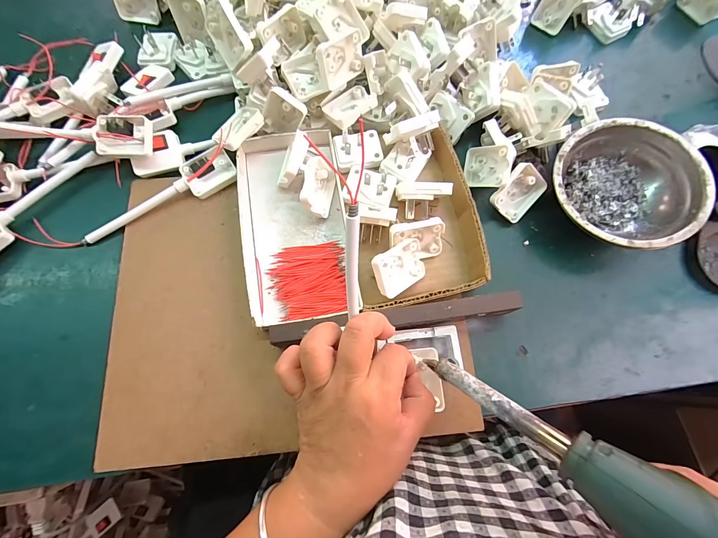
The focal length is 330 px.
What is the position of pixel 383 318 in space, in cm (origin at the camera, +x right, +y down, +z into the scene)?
(1.8, 3.6, 23.6)

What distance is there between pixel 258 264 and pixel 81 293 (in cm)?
15.9

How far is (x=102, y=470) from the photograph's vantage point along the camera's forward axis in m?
0.26

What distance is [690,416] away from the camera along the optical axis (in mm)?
676

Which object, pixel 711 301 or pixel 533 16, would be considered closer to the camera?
pixel 711 301

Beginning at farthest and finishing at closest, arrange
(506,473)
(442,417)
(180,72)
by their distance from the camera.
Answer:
1. (180,72)
2. (442,417)
3. (506,473)

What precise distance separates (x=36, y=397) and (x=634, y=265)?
0.56 meters

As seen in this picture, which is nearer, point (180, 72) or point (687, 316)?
point (687, 316)

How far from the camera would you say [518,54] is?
16.38 inches

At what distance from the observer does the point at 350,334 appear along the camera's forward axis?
213mm

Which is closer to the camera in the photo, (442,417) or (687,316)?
(442,417)

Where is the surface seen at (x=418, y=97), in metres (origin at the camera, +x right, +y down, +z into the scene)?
(0.059, -0.171, 0.326)

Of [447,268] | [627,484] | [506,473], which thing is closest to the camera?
[627,484]

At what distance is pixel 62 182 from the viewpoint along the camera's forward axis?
0.32 m

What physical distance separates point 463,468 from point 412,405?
8.1 centimetres

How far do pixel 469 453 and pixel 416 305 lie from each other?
13.3 centimetres

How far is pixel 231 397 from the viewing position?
27.7cm

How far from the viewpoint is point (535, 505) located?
0.21 m

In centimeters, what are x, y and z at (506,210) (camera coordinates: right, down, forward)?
(14.8, -5.9, 32.8)

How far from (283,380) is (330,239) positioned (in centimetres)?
14.3

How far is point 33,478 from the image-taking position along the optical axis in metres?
0.26

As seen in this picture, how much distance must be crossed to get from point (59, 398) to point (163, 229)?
16.5 cm

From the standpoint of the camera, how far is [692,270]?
32.2 centimetres
